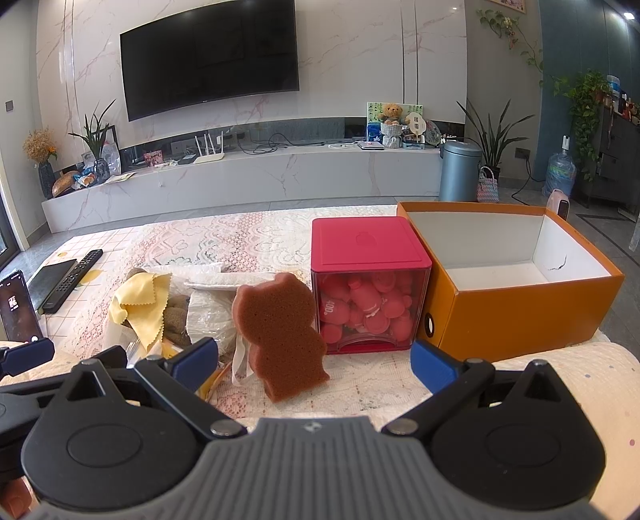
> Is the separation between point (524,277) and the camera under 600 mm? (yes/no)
Yes
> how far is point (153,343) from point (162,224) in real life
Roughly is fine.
501 mm
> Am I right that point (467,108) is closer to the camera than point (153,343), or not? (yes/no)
No
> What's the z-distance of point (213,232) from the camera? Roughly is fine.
618 mm
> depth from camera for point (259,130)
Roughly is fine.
1853 mm
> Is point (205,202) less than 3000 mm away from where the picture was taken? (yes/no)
Yes
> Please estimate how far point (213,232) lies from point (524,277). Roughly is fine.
620 mm
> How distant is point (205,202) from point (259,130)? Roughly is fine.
605 mm
